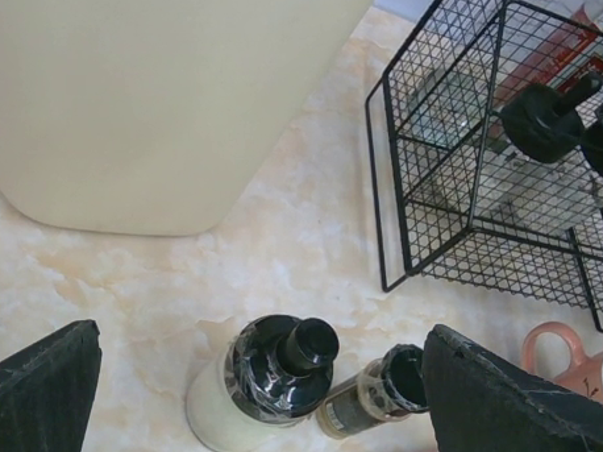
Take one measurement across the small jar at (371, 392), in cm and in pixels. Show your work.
Physical size: about 3.6 cm
Opposite edges: (364, 369), (381, 423)
Size in pixels = sqrt((381 - 364)^2 + (423 - 369)^2) = 57 px
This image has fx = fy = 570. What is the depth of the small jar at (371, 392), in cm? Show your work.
Depth = focal length * physical size / size in pixels = 570 * 3.6 / 57 = 36.0 cm
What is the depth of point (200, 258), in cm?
44.6
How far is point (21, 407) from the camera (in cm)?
10.3
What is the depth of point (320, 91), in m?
0.58
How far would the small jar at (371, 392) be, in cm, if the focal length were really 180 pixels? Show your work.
Depth = focal length * physical size / size in pixels = 180 * 3.6 / 57 = 11.4 cm
